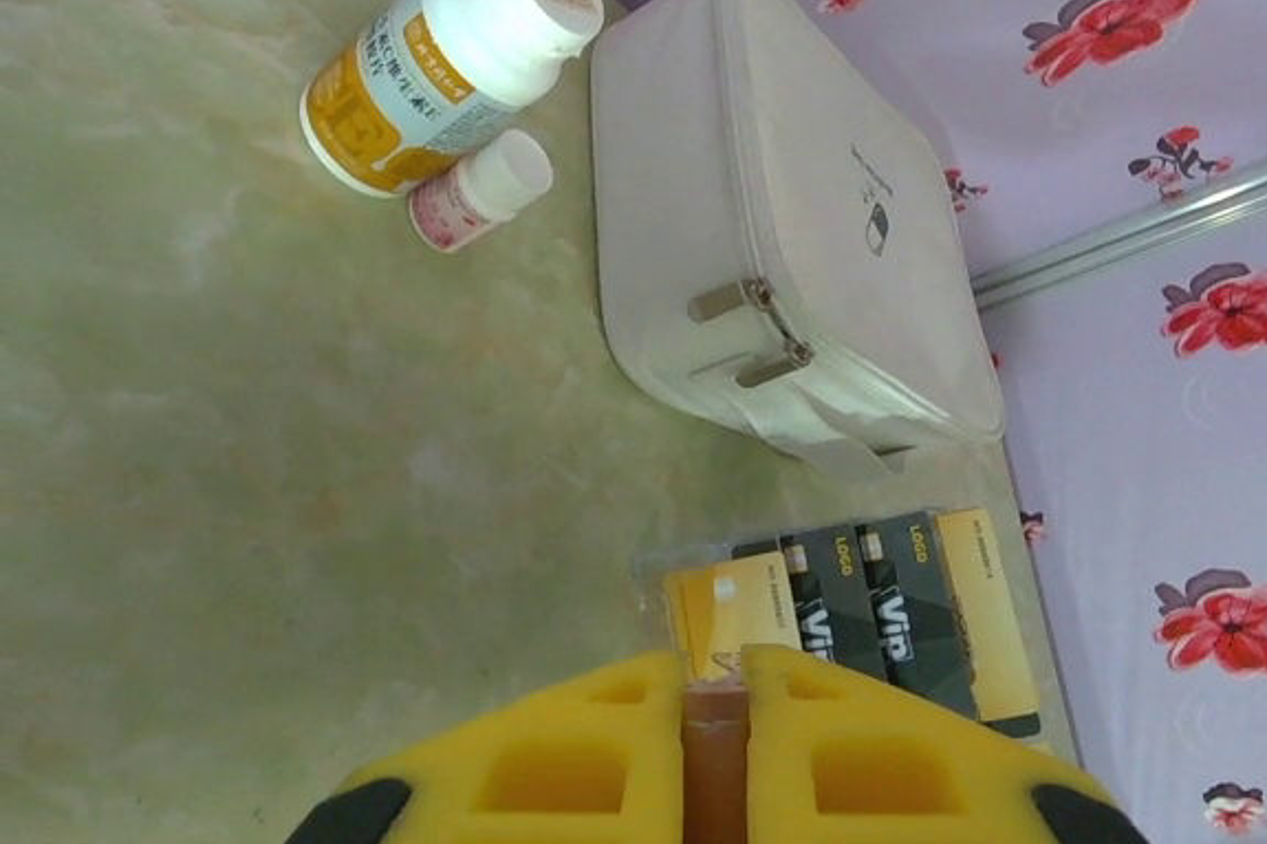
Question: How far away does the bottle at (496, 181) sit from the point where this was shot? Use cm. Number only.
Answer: 30.3

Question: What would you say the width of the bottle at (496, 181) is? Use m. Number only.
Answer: 0.025

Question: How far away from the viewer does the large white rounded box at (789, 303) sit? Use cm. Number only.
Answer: 34.6

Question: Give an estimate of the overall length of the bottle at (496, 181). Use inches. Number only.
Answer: 2.2

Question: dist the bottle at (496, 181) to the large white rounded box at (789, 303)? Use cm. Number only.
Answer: 12.1

